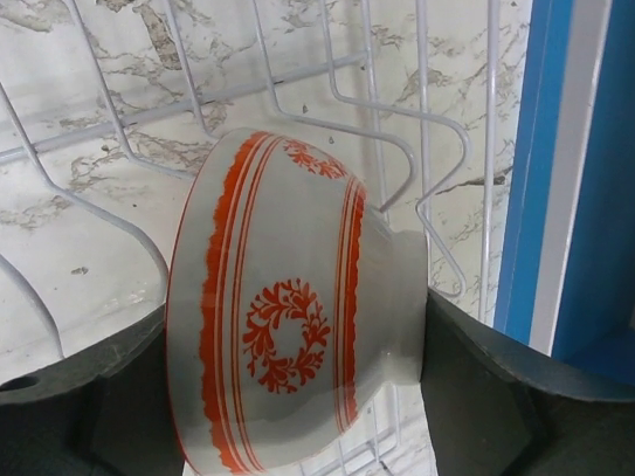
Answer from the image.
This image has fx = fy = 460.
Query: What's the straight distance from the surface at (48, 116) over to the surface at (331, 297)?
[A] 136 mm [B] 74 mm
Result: A
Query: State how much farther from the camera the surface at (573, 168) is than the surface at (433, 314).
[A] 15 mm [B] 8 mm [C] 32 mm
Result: C
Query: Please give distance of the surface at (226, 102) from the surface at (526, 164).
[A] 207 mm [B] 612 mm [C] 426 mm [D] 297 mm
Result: A
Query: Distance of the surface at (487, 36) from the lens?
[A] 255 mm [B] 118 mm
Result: A
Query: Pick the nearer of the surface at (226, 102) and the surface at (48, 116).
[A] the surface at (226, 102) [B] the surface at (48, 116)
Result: B
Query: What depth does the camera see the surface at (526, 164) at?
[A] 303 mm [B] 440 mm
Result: A
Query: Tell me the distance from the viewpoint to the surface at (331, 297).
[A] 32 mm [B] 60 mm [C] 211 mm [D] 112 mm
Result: D
